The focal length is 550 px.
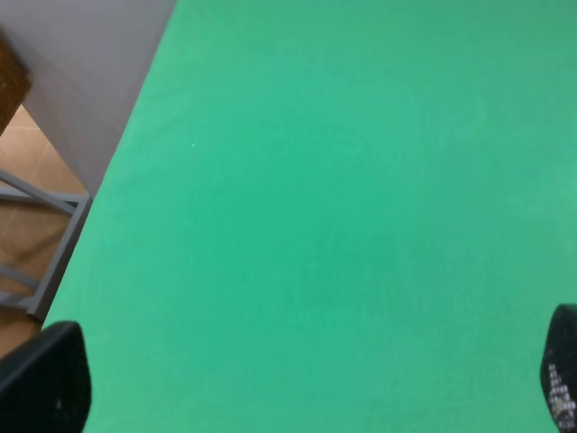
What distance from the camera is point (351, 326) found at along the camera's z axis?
1.186 feet

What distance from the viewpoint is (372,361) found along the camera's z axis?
347 mm

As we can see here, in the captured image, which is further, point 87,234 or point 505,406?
point 87,234

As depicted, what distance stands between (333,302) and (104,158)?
0.749 metres

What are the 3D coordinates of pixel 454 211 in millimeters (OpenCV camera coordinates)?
(122, -2, 401)

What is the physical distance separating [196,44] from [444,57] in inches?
9.19

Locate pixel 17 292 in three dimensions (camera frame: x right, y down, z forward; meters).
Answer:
(-0.639, 0.187, 1.310)

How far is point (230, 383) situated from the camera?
0.350 m

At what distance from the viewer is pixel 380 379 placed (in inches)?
13.41

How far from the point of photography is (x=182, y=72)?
0.515 metres

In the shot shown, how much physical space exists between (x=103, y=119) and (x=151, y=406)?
65.3 centimetres

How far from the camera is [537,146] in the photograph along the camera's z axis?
1.390 ft

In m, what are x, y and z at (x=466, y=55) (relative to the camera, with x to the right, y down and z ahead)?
(0.157, -0.139, 0.486)

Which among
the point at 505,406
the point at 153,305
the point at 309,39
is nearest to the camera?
the point at 505,406

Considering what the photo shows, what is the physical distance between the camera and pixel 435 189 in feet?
1.354

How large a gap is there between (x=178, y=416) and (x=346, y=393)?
10.5 centimetres

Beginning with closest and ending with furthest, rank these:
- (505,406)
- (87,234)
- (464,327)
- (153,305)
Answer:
(505,406), (464,327), (153,305), (87,234)

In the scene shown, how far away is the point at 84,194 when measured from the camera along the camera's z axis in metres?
1.462

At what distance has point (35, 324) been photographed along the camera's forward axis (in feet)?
4.110

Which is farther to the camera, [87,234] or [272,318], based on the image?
[87,234]

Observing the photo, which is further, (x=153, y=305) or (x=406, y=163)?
(x=406, y=163)

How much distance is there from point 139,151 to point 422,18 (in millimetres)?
289

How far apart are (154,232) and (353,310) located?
0.535ft
